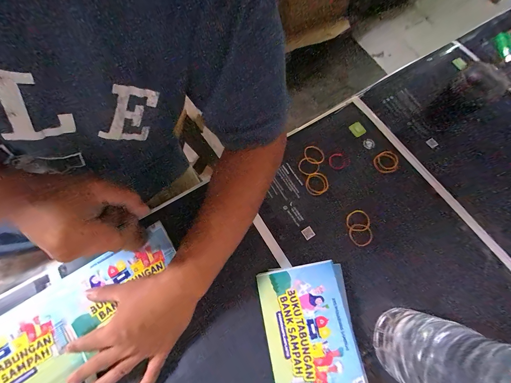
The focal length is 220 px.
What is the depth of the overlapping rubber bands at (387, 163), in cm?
37.1
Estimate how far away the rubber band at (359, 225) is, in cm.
34.1
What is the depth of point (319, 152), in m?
0.373
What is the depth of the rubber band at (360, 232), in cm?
33.7
